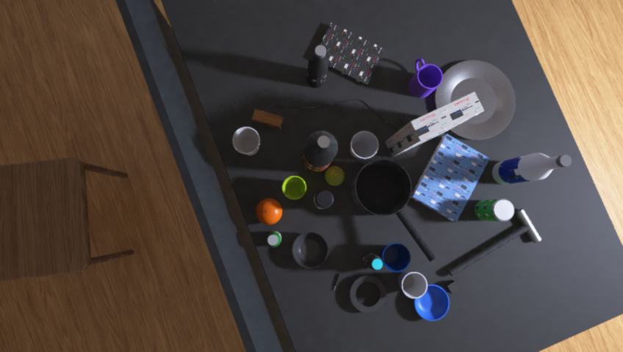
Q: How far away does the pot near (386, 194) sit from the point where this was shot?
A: Approx. 4 feet.
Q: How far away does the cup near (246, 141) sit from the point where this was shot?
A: Approx. 4 feet.
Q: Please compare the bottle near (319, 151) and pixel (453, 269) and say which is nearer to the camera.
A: The bottle near (319, 151).
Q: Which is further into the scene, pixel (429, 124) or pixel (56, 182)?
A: Pixel (56, 182).
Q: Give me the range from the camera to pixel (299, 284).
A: Approx. 4 feet.
